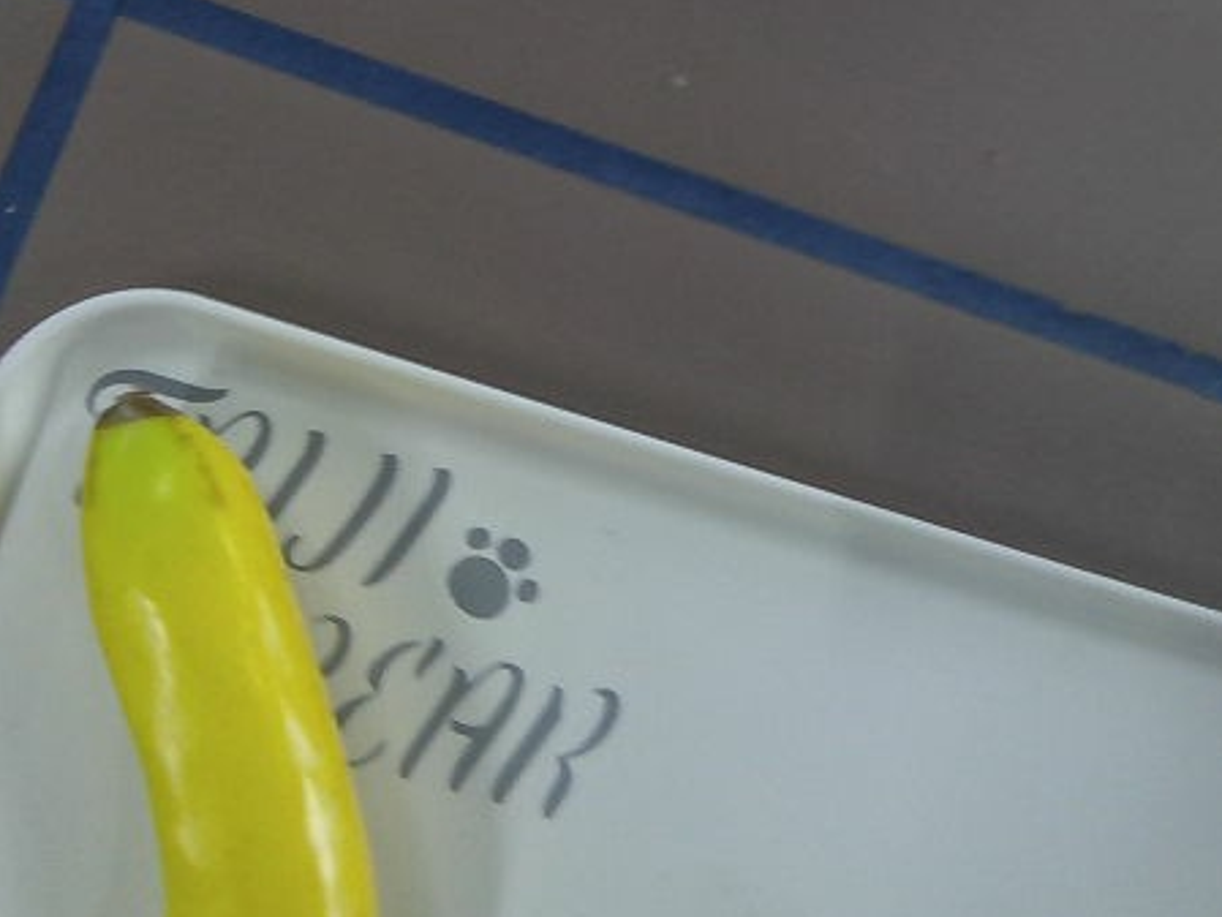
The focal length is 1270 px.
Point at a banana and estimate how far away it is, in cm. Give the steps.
Pixel: (200, 624)
Edge pixels: (118, 692), (308, 648)
Apparent size = sqrt((308 - 118)**2 + (692 - 648)**2) = 195 px
Actual size ~ 3.5 cm
Distance = focal length * actual size / apparent size = 1270 * 3.5 / 195 = 22.8 cm
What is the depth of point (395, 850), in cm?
26.6
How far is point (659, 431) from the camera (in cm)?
28.6
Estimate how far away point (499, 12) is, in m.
0.29
